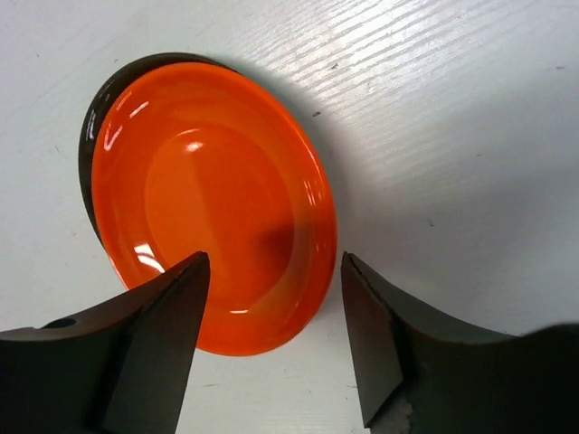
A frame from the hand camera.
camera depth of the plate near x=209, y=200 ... 19.5 cm
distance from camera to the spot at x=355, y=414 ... 22.2 cm
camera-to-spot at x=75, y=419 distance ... 6.4 cm
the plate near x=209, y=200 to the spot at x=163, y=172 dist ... 3.1 cm
